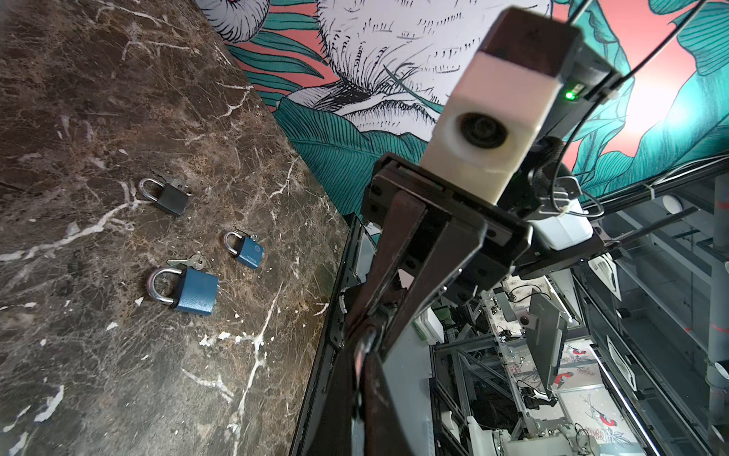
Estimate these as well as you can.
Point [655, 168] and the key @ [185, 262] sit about 1.013 meters from each other.
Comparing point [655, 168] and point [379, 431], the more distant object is point [655, 168].
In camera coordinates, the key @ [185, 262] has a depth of 0.311 meters.
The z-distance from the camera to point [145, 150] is 0.320 meters.
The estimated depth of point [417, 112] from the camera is 0.636 meters.
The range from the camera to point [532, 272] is 0.419 meters.
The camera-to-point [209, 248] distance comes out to 0.345 meters.
